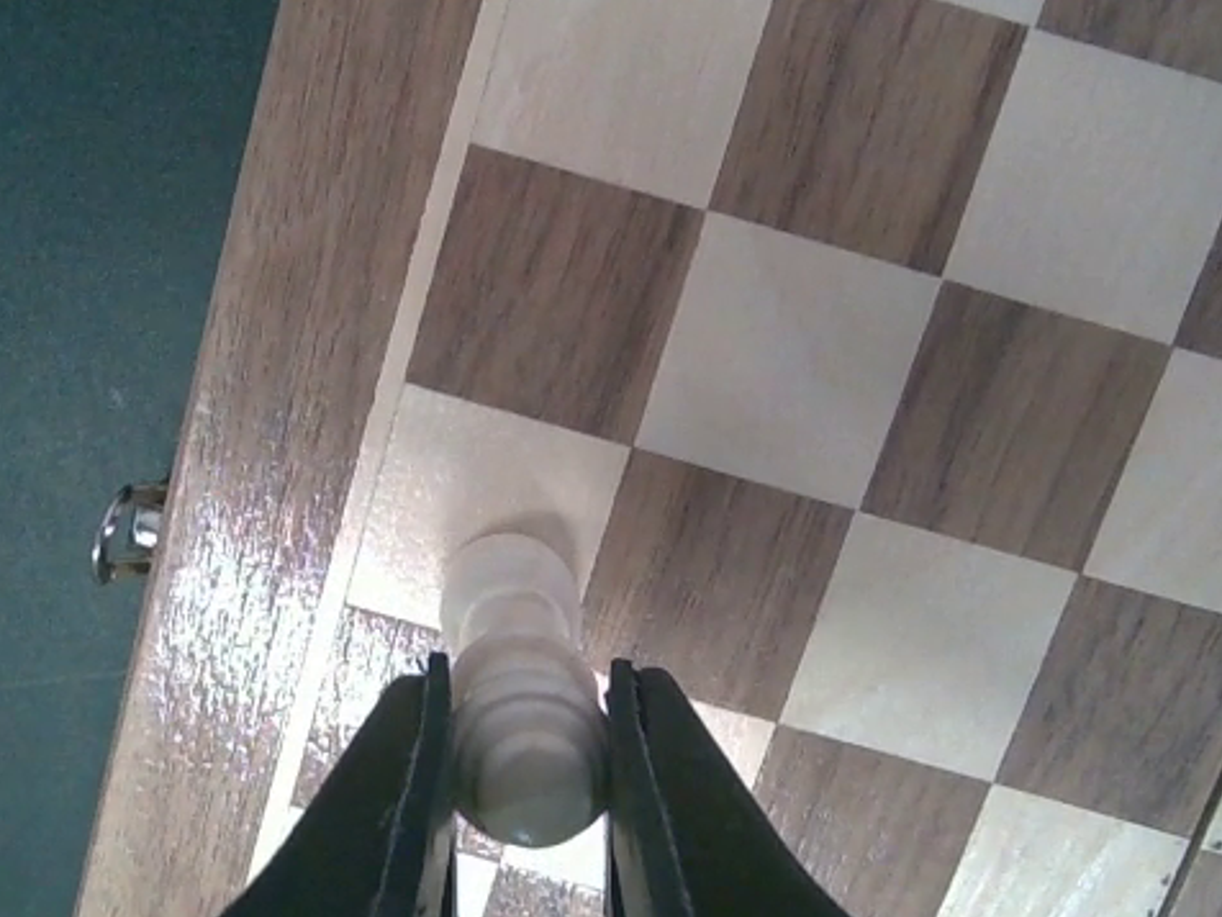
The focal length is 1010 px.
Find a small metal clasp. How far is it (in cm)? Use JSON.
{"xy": [132, 527], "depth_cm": 13.7}
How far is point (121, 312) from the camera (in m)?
0.15
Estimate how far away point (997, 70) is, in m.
0.12
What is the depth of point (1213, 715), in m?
0.13
